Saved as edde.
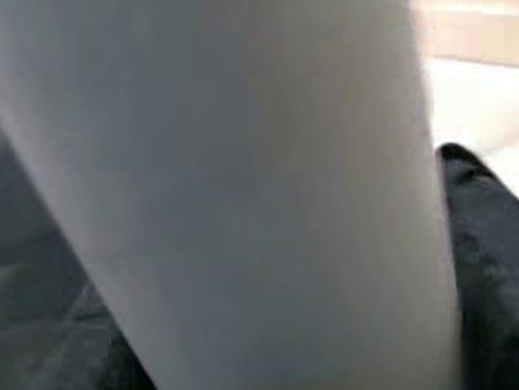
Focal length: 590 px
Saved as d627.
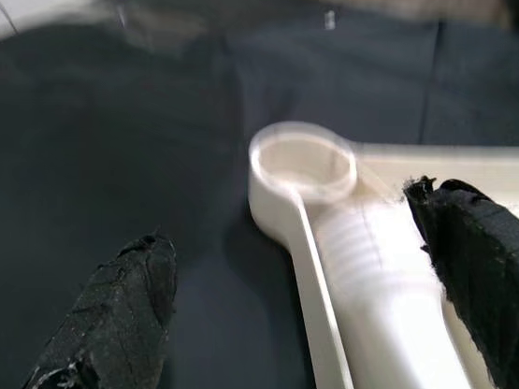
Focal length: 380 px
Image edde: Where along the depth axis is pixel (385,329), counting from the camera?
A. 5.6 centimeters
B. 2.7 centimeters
A
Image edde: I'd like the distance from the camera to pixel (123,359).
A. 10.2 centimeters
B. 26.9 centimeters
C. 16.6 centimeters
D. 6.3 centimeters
D
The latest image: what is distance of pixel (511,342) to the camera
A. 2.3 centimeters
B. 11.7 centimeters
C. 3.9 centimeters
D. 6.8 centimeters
D
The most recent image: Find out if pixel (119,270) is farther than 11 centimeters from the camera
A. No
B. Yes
A
